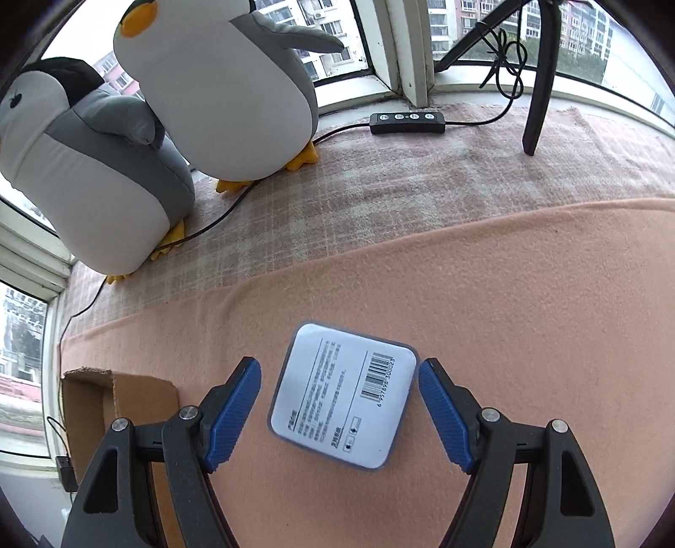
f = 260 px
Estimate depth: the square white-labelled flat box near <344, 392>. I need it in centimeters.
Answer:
12.4 centimeters
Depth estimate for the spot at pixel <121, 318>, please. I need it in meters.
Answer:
0.226 meters
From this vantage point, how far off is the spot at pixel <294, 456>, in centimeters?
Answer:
14.1 centimeters
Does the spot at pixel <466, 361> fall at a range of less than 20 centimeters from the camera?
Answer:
yes
